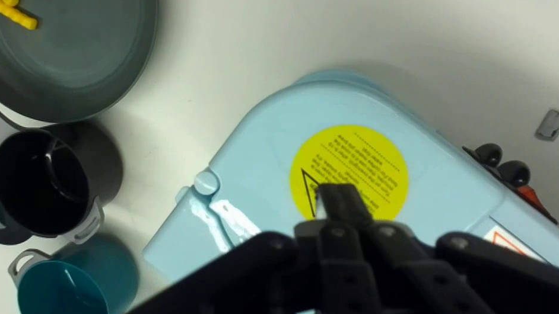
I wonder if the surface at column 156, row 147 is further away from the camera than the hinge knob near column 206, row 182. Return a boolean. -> true
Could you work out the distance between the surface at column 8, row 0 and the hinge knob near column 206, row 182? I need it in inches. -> 14.5 in
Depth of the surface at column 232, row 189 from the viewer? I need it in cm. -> 26.0 cm
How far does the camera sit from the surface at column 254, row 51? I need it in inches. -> 17.6 in
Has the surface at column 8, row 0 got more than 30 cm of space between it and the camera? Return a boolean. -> true
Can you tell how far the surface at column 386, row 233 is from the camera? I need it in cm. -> 12.9 cm
